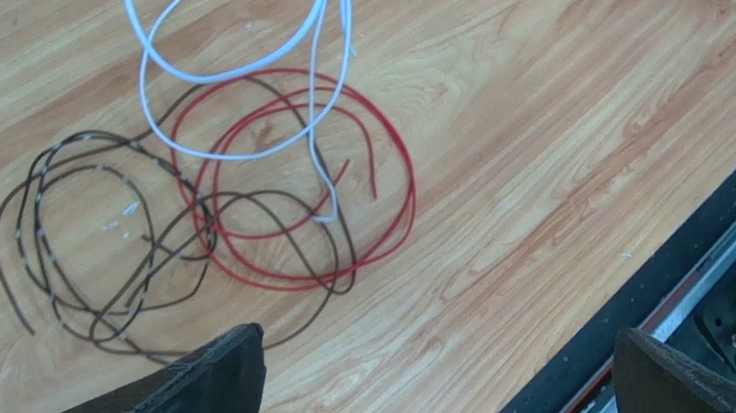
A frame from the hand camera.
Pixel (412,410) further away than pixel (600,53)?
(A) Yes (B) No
B

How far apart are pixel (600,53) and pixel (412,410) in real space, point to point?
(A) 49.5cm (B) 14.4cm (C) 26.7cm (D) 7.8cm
C

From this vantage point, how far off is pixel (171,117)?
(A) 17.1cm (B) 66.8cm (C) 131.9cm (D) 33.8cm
D

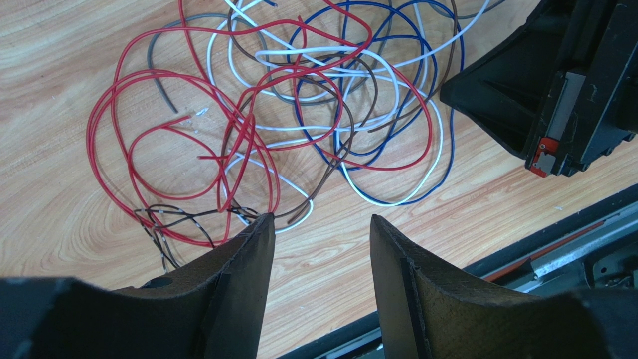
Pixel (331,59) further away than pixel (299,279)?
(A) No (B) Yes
A

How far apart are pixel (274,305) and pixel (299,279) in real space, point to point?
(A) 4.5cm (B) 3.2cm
B

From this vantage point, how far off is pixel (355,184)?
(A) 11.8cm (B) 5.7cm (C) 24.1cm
C

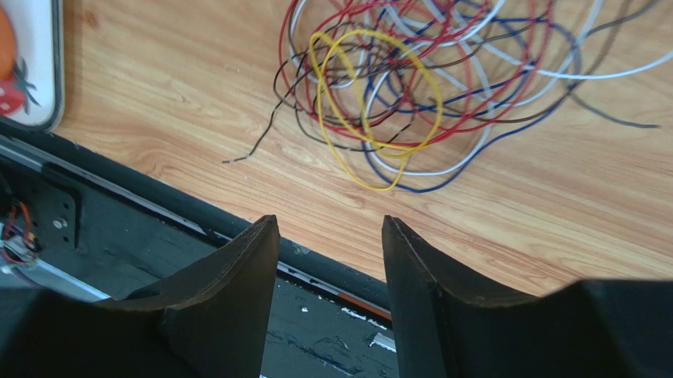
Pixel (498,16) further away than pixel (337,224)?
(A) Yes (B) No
B

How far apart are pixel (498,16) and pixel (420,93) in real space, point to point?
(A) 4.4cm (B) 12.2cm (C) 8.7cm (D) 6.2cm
D

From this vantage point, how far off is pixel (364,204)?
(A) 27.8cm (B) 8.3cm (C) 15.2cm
A

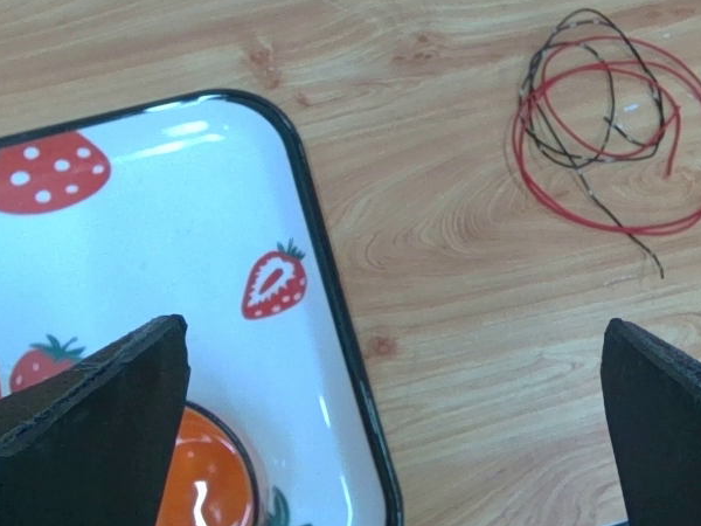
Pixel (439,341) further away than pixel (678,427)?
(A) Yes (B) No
A

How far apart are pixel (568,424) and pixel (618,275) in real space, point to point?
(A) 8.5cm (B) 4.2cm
A

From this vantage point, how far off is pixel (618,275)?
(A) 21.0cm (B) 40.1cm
B

